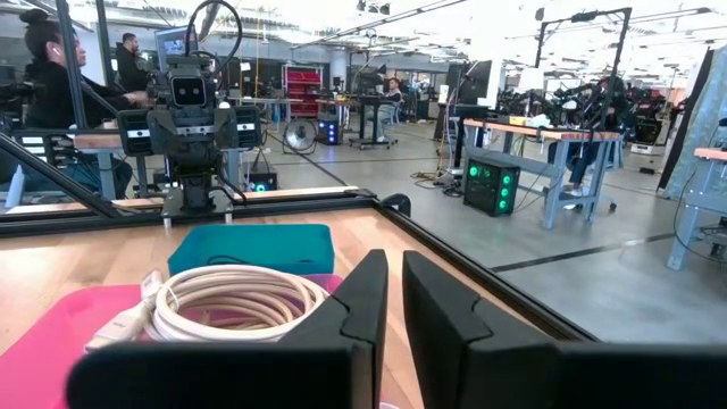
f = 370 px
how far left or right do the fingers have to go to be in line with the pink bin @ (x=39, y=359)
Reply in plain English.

It comes to 10.5in to the left.

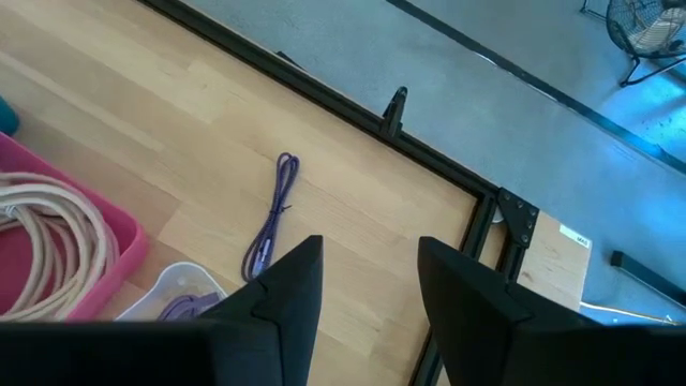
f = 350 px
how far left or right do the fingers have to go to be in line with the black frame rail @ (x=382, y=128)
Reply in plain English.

It comes to 1.6in to the right.

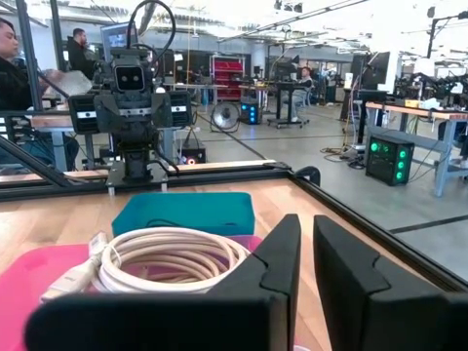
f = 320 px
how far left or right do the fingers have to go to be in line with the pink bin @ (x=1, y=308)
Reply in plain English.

It comes to 10.5in to the left.

